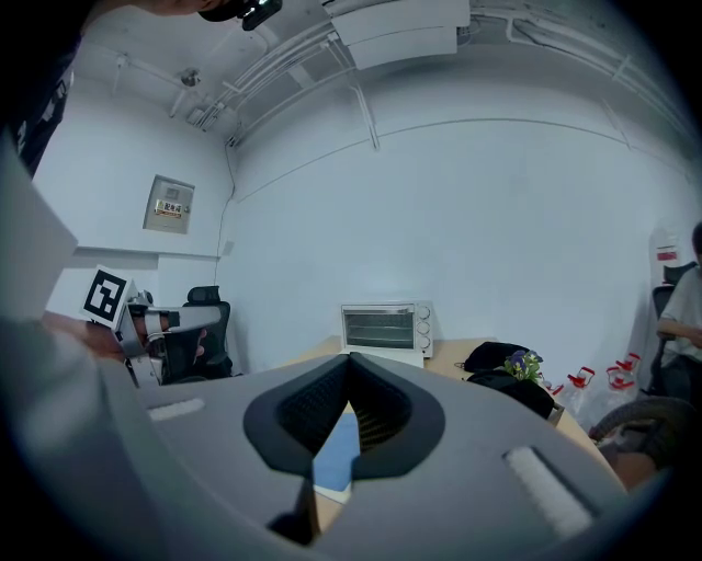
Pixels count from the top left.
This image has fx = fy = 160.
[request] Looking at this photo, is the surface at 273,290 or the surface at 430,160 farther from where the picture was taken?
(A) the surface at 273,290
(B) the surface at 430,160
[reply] A
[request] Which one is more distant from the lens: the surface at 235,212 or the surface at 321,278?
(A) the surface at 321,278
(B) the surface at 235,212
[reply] B
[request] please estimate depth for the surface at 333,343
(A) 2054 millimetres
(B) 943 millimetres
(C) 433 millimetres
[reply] B
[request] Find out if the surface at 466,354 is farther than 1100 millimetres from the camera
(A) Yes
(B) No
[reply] B
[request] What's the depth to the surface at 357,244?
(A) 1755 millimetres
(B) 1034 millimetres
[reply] B
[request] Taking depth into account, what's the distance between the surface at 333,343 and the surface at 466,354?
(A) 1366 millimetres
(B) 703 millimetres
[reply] B
